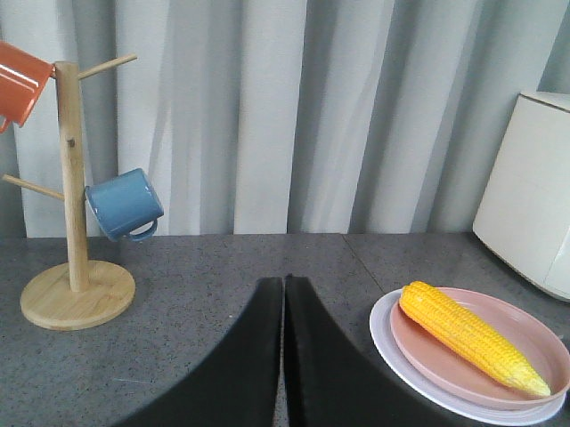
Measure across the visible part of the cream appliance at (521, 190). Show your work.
Actual span ~ 31.1 cm
Opposite edges: (521, 92), (521, 274)
Span in pixels = 274 - 92 = 182 px
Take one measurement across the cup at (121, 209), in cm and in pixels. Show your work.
Actual span ~ 7.0 cm
Opposite edges: (97, 220), (156, 196)
Span in pixels = sqrt((156 - 97)**2 + (220 - 196)**2) = 64 px
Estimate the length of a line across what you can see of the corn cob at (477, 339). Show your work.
Actual span ~ 4.8 cm
Opposite edges: (463, 358), (488, 325)
Span in pixels = sqrt((488 - 463)**2 + (358 - 325)**2) = 41 px
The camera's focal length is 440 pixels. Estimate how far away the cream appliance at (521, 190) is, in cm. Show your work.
Distance from the camera = focal length * actual span / span in pixels = 440 * 31.1 / 182 = 75.2 cm
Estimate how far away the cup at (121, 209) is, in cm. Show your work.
Distance from the camera = focal length * actual span / span in pixels = 440 * 7.0 / 64 = 48.1 cm
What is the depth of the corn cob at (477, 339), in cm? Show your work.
Distance from the camera = focal length * actual span / span in pixels = 440 * 4.8 / 41 = 51.5 cm
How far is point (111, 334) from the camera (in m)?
0.511
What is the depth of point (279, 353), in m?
0.087
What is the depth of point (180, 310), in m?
0.565
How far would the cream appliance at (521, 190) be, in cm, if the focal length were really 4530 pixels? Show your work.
Distance from the camera = focal length * actual span / span in pixels = 4530 * 31.1 / 182 = 774.1 cm
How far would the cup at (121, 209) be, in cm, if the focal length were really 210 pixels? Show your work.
Distance from the camera = focal length * actual span / span in pixels = 210 * 7.0 / 64 = 23.0 cm
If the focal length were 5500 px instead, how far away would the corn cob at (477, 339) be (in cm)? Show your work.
Distance from the camera = focal length * actual span / span in pixels = 5500 * 4.8 / 41 = 643.9 cm
